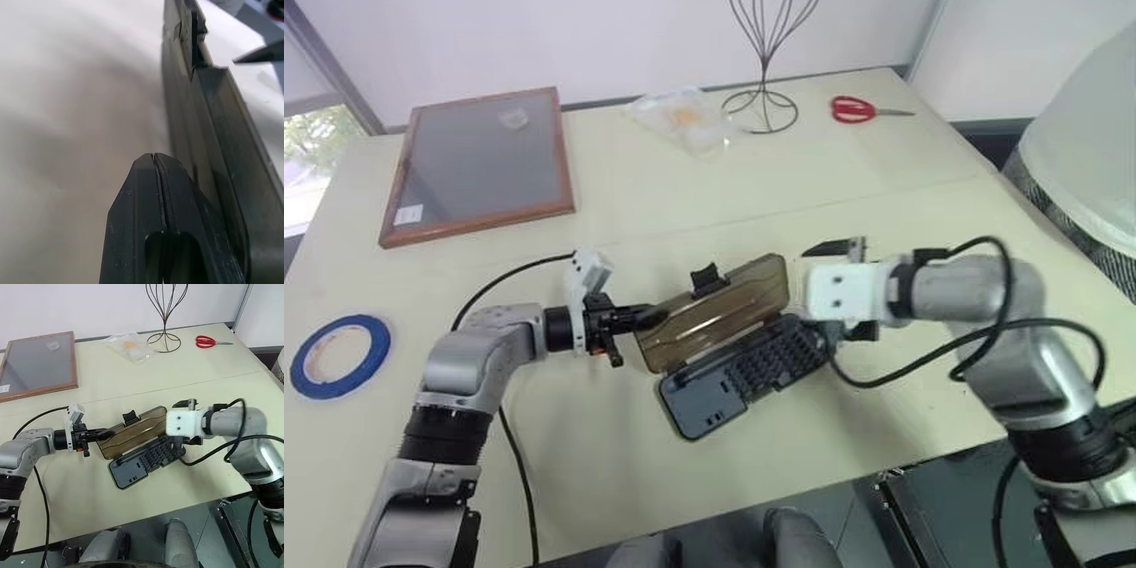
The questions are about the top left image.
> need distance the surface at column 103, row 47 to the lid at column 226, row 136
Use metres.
About 0.197 m
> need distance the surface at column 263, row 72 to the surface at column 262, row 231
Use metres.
About 0.435 m
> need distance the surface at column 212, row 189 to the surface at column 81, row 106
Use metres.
About 0.125 m
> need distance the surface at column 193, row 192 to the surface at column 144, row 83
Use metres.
About 0.179 m
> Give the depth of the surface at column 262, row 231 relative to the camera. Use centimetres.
About 6.6 cm
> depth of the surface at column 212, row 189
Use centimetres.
About 8.1 cm
